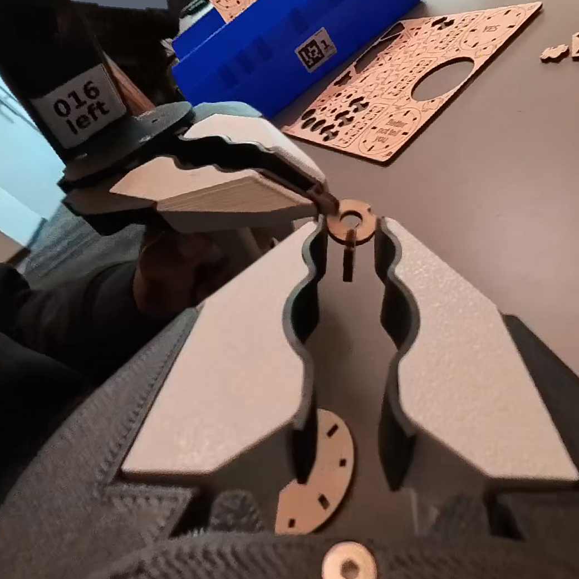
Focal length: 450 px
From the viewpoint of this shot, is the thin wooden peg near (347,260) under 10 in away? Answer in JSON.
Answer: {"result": true}
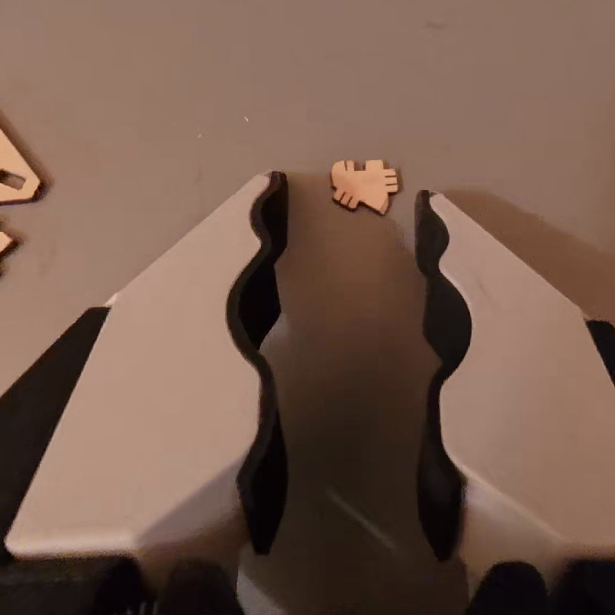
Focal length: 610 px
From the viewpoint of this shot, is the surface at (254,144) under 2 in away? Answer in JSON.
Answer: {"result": false}
